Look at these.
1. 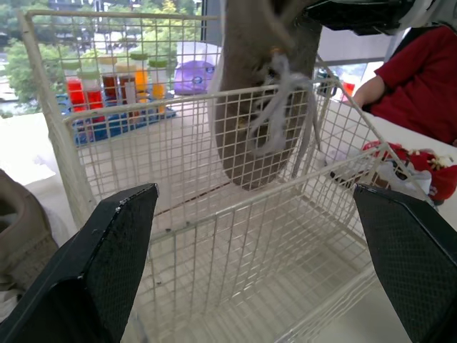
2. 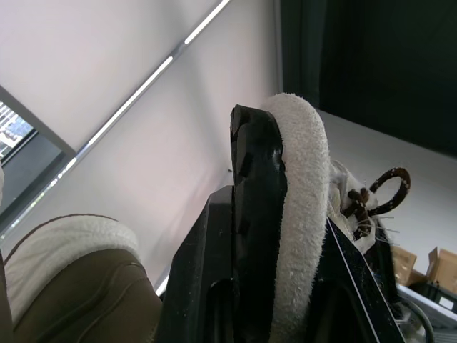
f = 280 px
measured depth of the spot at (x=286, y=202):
0.062 metres
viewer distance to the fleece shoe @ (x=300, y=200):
0.060 metres
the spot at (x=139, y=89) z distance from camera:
1.199 metres
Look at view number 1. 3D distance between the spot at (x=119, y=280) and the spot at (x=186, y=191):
0.303 metres
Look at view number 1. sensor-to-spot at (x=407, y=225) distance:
0.071 metres
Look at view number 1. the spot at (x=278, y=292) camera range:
0.278 metres
